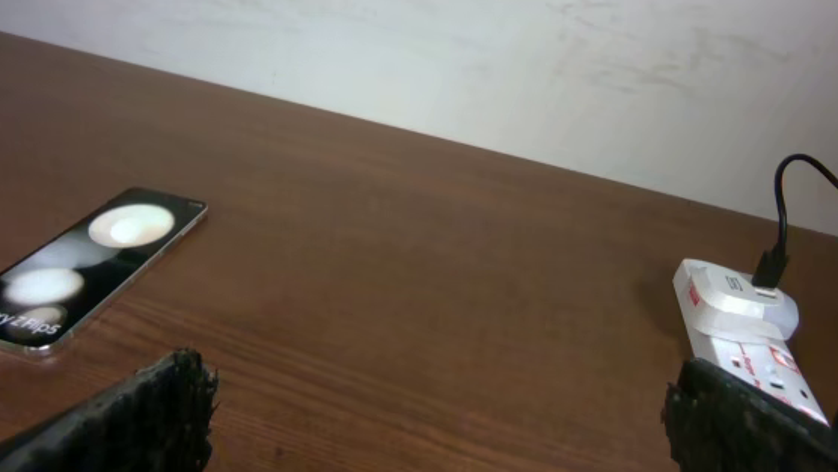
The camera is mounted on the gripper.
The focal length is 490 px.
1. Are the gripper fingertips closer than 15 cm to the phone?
no
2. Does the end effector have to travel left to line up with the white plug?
no
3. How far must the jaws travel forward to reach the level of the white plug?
~20.0 cm
